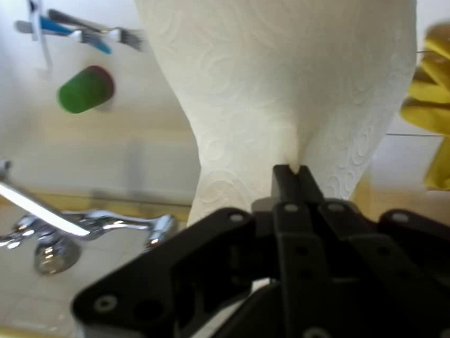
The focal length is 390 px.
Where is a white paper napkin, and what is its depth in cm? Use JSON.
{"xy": [269, 58], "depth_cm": 16.3}
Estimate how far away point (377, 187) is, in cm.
55.4
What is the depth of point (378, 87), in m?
0.174
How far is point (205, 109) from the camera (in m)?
0.183
